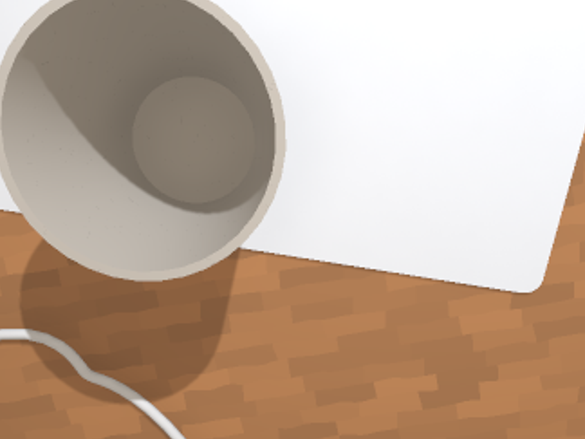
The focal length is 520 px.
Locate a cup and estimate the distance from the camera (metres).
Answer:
[138, 129], 0.235 metres

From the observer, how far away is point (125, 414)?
10.20 inches

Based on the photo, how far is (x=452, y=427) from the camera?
0.844 feet

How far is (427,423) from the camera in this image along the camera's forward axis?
257 mm

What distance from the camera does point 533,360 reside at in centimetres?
25.2

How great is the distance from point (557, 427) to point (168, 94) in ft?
0.82

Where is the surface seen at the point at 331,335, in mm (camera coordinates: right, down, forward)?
(19, 57, 252)

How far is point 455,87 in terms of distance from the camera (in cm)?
23.4

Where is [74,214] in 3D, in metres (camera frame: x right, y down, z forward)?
(-0.073, -0.001, 0.176)

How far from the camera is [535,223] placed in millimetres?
241

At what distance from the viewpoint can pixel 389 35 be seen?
0.23 m

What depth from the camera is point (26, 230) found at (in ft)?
0.81

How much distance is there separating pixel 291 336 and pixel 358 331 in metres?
0.03
